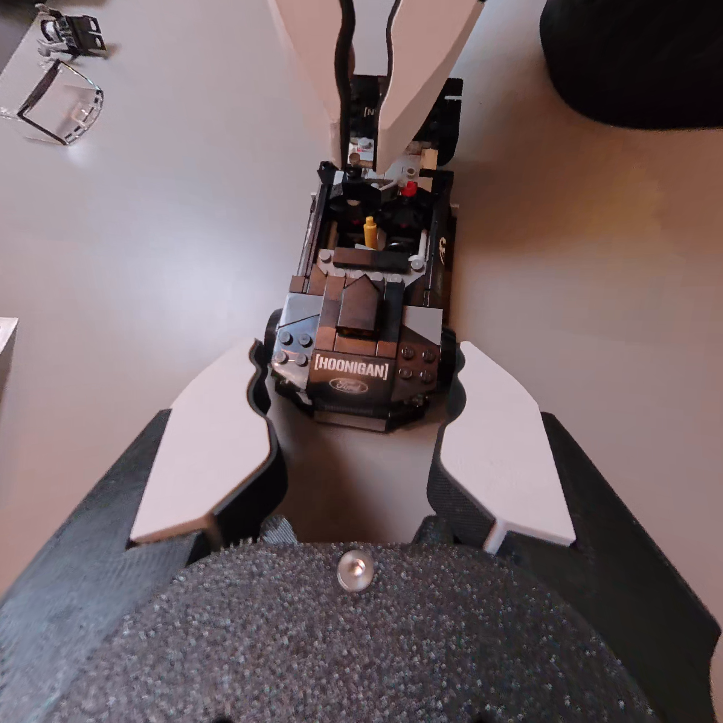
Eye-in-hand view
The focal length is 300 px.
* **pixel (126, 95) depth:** 7.9 in
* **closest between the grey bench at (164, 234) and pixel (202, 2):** The grey bench at (164, 234)
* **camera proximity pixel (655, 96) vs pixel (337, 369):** Pixel (337, 369)
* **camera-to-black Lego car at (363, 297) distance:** 4.5 in
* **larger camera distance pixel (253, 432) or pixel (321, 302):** Pixel (321, 302)
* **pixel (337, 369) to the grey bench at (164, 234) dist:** 5.4 in
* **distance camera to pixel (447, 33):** 3.7 in
